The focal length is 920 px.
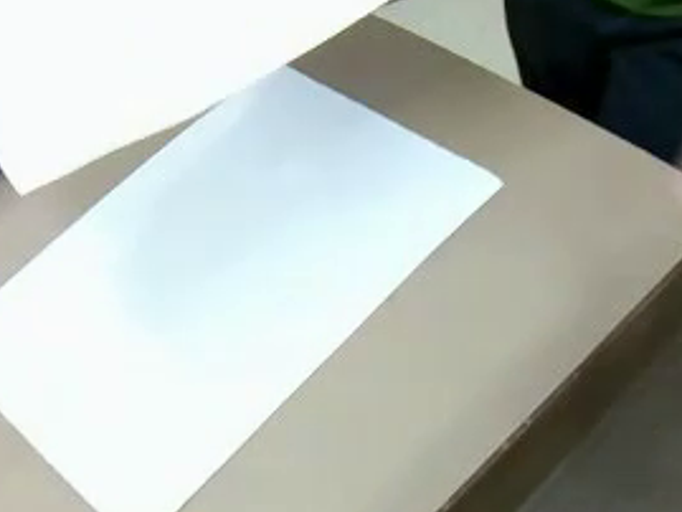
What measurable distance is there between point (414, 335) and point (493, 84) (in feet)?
0.677

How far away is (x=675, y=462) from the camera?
40.2cm

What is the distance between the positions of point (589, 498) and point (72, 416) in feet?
0.944

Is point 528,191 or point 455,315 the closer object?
point 455,315

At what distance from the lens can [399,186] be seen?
55.9cm

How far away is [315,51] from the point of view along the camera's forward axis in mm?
665

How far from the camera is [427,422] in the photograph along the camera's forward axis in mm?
451

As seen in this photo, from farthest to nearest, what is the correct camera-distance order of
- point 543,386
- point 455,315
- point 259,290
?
point 259,290
point 455,315
point 543,386

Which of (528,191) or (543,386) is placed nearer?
(543,386)

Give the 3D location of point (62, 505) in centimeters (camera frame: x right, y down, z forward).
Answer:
(-15.3, 12.9, 46.6)

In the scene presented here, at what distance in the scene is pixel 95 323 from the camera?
0.542 meters

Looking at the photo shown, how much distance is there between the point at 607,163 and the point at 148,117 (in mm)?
293

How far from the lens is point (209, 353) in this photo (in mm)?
508

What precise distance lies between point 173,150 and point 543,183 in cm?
25.3

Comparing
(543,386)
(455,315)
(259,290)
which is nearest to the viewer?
(543,386)

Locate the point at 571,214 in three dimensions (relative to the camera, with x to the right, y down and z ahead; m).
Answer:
(0.132, -0.026, 0.518)

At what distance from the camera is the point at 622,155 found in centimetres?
54.1

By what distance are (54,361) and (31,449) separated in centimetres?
5.9

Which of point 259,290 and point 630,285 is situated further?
point 259,290

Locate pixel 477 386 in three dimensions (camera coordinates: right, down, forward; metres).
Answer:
(0.069, 0.066, 0.457)

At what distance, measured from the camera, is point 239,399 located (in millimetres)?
484

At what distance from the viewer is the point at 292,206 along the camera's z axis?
0.567 meters

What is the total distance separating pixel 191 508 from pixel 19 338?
0.179 metres
